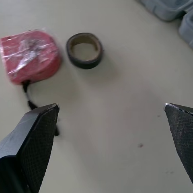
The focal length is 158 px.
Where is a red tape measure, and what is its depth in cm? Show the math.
Position in the image: (29, 54)
Opposite edges: (7, 76), (60, 62)
Span in pixels = sqrt((60 - 7)^2 + (76 - 62)^2) = 55 px
True span: about 5.4 cm
Distance from the camera = focal length * true span / span in pixels = 158 * 5.4 / 55 = 15.5 cm
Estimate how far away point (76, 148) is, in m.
0.145
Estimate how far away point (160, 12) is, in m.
0.202
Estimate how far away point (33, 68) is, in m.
0.156
